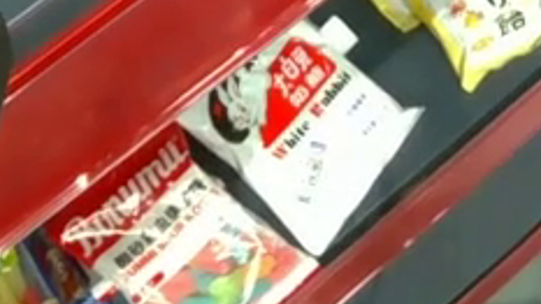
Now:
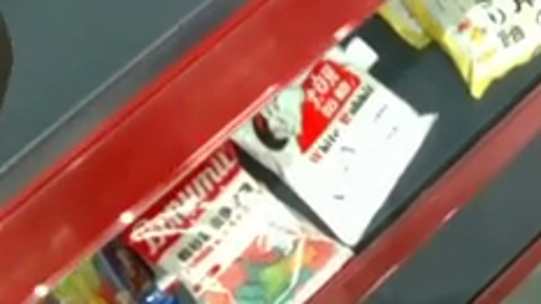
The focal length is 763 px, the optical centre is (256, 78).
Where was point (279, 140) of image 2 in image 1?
[239, 131]
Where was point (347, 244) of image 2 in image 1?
[311, 254]
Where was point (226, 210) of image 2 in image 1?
[174, 210]
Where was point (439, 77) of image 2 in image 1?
[427, 66]
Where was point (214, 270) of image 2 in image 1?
[157, 279]
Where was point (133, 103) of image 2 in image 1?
out of view
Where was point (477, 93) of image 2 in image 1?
[469, 87]
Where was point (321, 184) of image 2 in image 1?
[285, 184]
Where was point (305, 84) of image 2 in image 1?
[272, 68]
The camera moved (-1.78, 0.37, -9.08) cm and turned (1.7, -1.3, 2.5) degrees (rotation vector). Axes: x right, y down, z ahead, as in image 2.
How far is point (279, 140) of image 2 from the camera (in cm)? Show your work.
In image 1: (239, 131)
Lens distortion: small
Corrected for the turn = (239, 131) rotated by (-1.7, 1.3, -2.5) degrees = (259, 154)
Disparity in x = 259 − 279 = -20 px
Pixels from centre = 259 − 256 = 3 px
Depth = (focal length × move right − pixels from centre × move ahead) ÷ disparity = (763 × (-1.78) − 3 × (-9.08)) ÷ (-20) = (-1358.14 − (-27.24)) ÷ (-20) = -1330.9 ÷ (-20) = 66.5 cm
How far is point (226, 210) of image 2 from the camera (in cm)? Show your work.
In image 1: (174, 210)
Lens distortion: small
Corrected for the turn = (174, 210) rotated by (-1.7, 1.3, -2.5) degrees = (197, 236)
Disparity in x = 197 − 226 = -29 px
Pixels from centre = 197 − 256 = -59 px
Depth = (focal length × move right − pixels from centre × move ahead) ÷ disparity = (763 × (-1.78) − (-59) × (-9.08)) ÷ (-29) = (-1358.14 − 535.72) ÷ (-29) = -1893.86 ÷ (-29) = 65.3 cm
